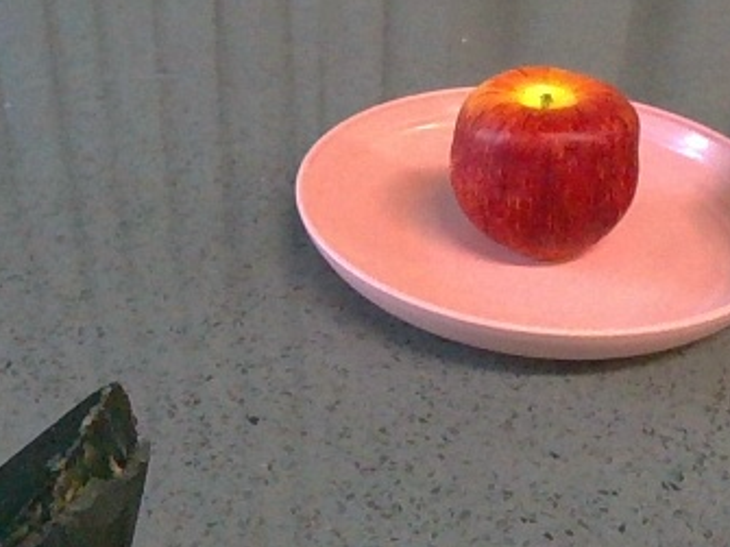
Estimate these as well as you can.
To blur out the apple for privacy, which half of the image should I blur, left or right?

Right.

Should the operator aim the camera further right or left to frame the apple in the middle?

Right.

